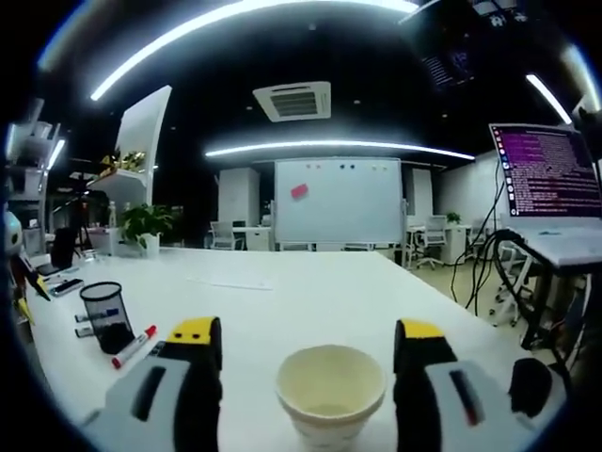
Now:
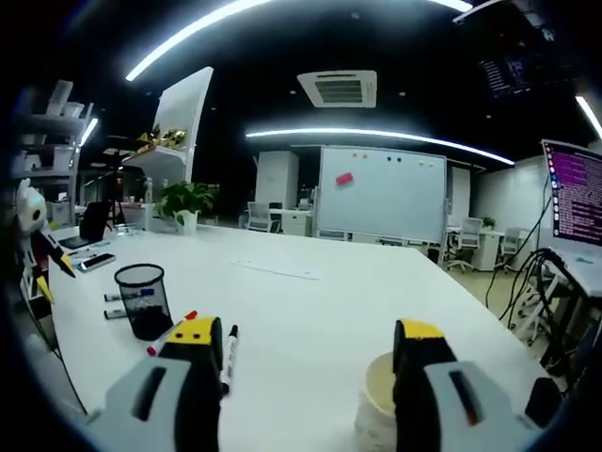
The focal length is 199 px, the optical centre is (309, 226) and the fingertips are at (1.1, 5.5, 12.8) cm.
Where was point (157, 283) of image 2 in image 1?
[116, 299]
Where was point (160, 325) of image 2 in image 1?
[123, 339]
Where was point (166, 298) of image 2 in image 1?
[126, 314]
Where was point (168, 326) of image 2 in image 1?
[130, 339]
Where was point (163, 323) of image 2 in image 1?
[126, 338]
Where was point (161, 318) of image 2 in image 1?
[125, 334]
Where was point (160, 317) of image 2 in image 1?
[124, 334]
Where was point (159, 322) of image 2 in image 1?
[122, 337]
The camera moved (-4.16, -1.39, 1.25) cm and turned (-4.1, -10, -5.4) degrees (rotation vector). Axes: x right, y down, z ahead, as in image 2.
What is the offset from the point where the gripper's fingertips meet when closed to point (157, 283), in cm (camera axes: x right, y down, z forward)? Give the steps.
Same point in image 1: (116, 299)
Lens distortion: too large to triangulate
Depth ~ 20.7 cm
Right of the camera ~ -21.1 cm
Down from the camera ~ 8.0 cm
Offset = (right, down, depth) - fingertips = (-21.1, 8.0, 20.7) - (1.1, 5.5, 12.8) = (-22.2, 2.5, 7.9) cm
Would closing now pinch that exact spot? no
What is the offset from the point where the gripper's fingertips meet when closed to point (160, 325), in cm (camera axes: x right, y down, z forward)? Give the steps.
Same point in image 1: (123, 339)
Lens distortion: too large to triangulate
Depth ~ 20.4 cm
Right of the camera ~ -22.1 cm
Down from the camera ~ 14.7 cm
Offset = (right, down, depth) - fingertips = (-22.1, 14.7, 20.4) - (1.1, 5.5, 12.8) = (-23.2, 9.2, 7.6) cm
Would closing now pinch that exact spot? no
